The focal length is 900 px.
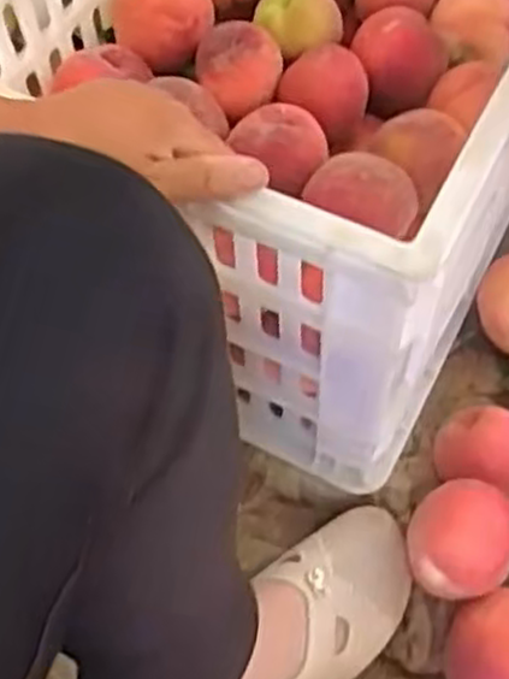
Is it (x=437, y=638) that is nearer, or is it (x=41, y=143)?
(x=41, y=143)

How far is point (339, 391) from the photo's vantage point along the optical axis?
1.860 feet

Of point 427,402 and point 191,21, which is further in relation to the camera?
point 427,402

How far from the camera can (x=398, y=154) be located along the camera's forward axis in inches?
23.29

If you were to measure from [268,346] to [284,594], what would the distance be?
0.17 metres

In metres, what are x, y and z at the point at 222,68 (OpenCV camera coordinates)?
(-0.023, -0.191, 0.617)

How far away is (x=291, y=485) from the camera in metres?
0.69

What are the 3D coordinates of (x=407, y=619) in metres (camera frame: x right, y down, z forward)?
(0.107, 0.192, 0.645)

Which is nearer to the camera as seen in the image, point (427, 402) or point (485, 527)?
point (485, 527)

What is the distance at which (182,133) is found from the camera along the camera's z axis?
1.397 ft

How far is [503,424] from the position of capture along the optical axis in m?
0.63

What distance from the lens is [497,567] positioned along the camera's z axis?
1.952ft

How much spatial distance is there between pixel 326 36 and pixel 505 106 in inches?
9.04

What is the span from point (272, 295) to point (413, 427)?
23.9 cm

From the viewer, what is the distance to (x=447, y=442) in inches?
26.05

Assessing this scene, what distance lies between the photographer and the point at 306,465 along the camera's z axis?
67.7cm

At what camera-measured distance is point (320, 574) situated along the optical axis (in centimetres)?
62.1

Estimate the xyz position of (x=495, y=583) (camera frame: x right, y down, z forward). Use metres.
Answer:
(0.158, 0.157, 0.600)

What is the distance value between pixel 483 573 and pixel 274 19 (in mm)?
415

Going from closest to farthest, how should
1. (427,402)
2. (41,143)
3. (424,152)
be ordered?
(41,143) < (424,152) < (427,402)

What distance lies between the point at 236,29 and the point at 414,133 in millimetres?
152

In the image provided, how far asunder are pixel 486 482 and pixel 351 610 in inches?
4.91

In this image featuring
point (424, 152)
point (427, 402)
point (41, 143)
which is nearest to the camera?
point (41, 143)
